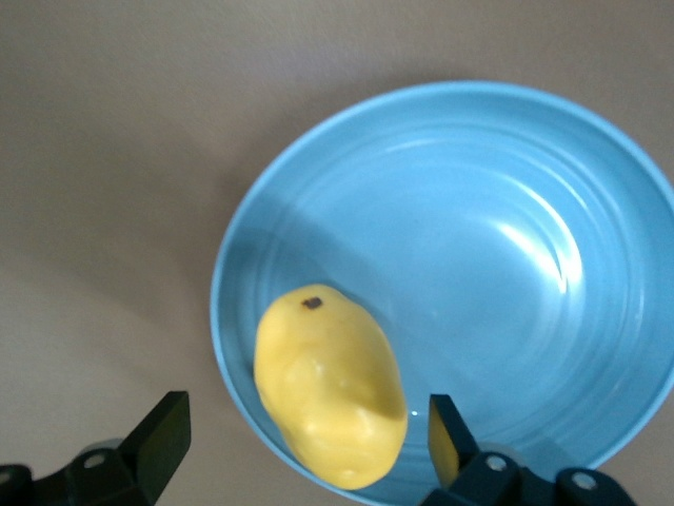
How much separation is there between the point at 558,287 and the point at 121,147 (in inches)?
8.13

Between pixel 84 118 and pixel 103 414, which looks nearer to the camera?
pixel 84 118

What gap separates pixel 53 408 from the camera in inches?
9.05

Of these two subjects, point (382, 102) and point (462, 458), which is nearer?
point (462, 458)

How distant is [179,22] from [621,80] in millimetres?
179

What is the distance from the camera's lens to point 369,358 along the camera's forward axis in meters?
0.148

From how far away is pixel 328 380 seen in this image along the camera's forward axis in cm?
14.1

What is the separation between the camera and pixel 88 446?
0.236 m

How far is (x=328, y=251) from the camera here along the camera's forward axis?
0.603 feet

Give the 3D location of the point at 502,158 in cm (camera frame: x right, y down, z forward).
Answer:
(6.6, -3.9, 16.5)

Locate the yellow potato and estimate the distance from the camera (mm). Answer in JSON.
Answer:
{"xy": [332, 385], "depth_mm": 141}

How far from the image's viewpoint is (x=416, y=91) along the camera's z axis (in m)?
0.143

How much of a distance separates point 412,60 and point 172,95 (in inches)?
4.00

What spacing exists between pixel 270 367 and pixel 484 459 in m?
0.079

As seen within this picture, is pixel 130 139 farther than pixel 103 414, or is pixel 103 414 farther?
pixel 103 414

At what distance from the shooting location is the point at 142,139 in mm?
180

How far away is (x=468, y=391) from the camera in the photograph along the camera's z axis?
7.96 inches

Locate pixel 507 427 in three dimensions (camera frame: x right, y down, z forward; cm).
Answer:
(8.5, 8.7, 20.5)
